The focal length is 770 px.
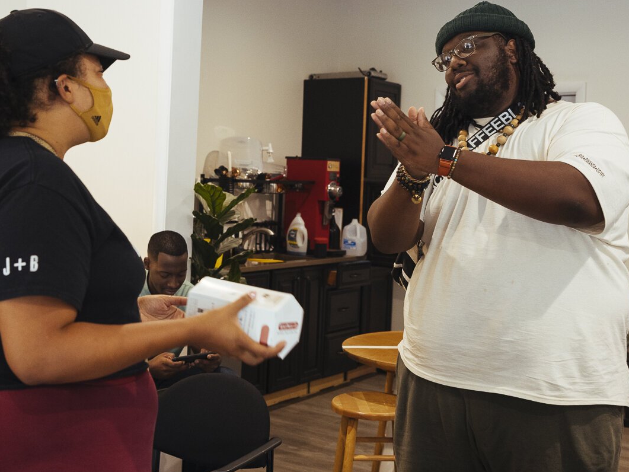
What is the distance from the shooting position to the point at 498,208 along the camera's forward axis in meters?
1.71

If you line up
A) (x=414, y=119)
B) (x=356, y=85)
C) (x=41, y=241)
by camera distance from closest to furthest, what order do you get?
(x=41, y=241), (x=414, y=119), (x=356, y=85)

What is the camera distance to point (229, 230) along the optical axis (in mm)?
3952

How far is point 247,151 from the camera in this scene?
534 centimetres

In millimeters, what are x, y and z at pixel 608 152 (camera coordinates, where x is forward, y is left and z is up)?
(1595, -593, 170)

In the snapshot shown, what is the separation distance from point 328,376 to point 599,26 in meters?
3.14

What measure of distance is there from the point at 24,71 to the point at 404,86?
5.43 meters

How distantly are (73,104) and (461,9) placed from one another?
523cm

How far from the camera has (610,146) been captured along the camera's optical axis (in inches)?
63.4

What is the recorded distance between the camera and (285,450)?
13.9 ft

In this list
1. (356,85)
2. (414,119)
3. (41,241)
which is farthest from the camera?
(356,85)

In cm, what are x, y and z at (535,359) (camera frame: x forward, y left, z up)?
(164, -46, -26)

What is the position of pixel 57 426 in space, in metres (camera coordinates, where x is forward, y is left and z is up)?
(1.13, 0.39, -0.29)

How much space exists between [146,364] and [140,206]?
227 cm

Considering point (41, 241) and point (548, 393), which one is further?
point (548, 393)

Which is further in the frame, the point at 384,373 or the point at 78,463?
the point at 384,373

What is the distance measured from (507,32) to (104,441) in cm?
129

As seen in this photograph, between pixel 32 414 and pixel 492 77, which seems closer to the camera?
pixel 32 414

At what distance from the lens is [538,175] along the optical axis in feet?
4.99

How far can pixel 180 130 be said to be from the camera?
3.42 meters

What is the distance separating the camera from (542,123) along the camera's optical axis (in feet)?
5.78

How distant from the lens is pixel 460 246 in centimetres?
175

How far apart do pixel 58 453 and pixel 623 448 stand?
169 inches
